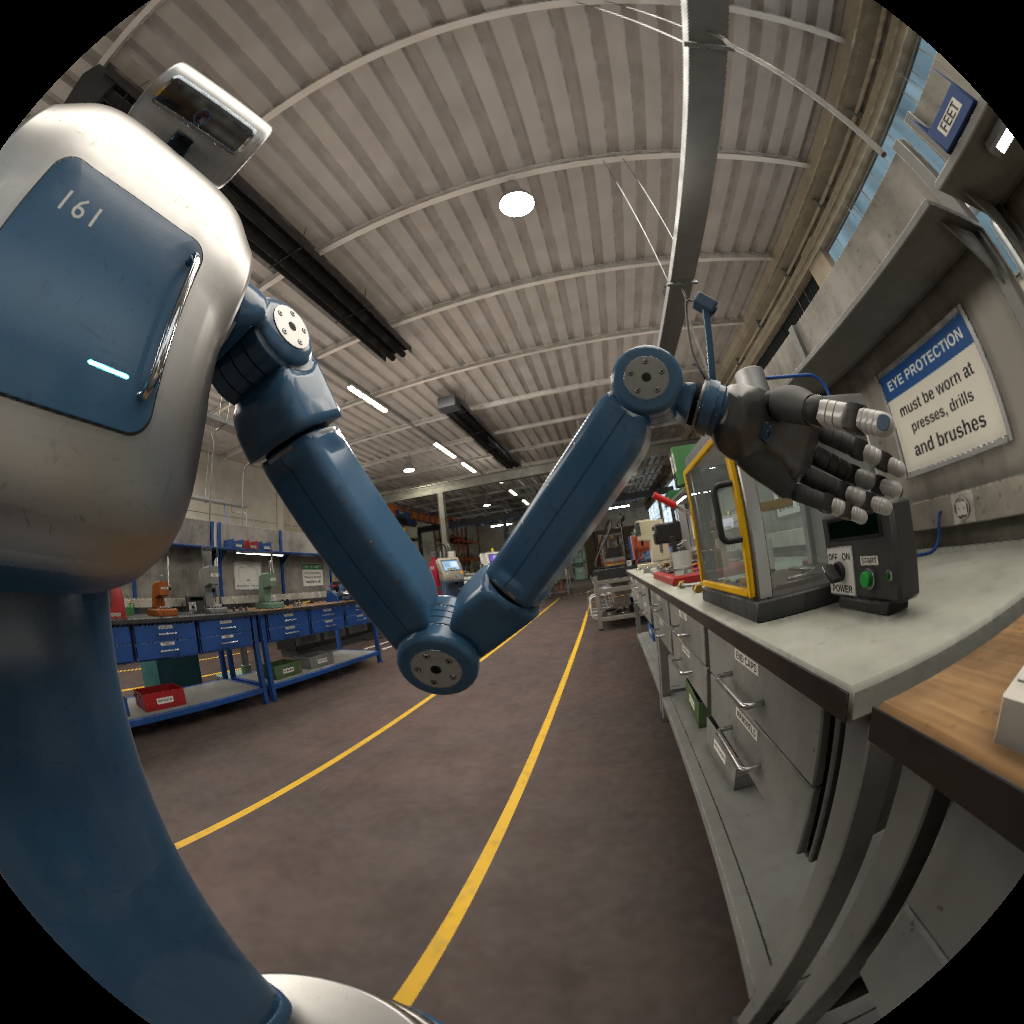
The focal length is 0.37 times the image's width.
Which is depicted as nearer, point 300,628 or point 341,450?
point 341,450

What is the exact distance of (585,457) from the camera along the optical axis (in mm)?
395

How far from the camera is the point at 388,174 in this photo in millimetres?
2688

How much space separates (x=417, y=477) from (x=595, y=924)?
14.592 m

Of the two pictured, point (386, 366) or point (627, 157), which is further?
point (386, 366)

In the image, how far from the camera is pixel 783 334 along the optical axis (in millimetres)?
4845

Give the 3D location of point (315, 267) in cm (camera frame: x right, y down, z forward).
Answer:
(-233.9, -291.0, 341.7)

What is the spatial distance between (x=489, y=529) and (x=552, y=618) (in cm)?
2387.8

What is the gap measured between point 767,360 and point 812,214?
3338 mm

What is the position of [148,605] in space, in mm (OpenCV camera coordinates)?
(-3266, 840, 2200)

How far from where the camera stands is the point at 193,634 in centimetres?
213.8

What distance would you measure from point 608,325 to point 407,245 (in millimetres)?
3819

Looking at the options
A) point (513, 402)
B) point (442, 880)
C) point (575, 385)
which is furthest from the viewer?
point (513, 402)

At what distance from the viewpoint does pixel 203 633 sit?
2238mm

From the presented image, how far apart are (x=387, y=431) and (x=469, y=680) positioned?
9.868 m

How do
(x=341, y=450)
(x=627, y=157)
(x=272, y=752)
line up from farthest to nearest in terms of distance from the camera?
(x=627, y=157)
(x=272, y=752)
(x=341, y=450)

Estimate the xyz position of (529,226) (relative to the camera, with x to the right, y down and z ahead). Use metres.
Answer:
(0.218, -3.549, 3.767)

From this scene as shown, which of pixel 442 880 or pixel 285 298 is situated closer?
pixel 442 880

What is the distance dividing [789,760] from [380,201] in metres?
5.014

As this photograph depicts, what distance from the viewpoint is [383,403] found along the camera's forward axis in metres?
8.102

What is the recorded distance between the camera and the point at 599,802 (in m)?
1.242

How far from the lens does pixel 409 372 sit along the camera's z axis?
694.3cm

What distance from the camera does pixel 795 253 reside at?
3485 millimetres
